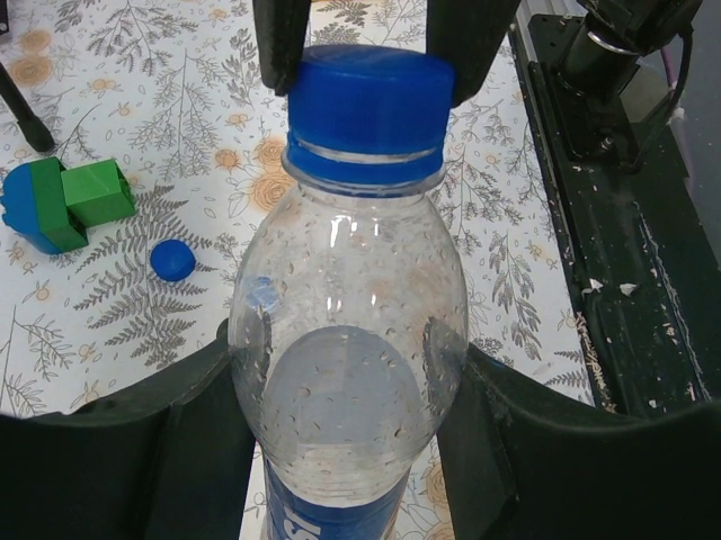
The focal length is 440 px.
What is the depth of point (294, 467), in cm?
10.2
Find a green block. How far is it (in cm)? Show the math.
Pixel: (96, 188)
Endpoints: (90, 165), (104, 221)
Apparent size = sqrt((104 - 90)^2 + (221 - 165)^2) = 58 px
True size ≈ 4.3 cm
Depth = focal length * true size / apparent size = 440 * 4.3 / 58 = 32.6 cm
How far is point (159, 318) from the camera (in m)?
0.315
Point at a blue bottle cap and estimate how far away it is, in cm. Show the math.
Pixel: (171, 258)
Endpoints: (157, 244), (187, 274)
Apparent size = sqrt((187 - 157)^2 + (274 - 244)^2) = 42 px
True size ≈ 3.1 cm
Depth = focal length * true size / apparent size = 440 * 3.1 / 42 = 32.5 cm
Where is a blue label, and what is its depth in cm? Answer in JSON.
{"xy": [294, 518], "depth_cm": 12.4}
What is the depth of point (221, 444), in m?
0.094
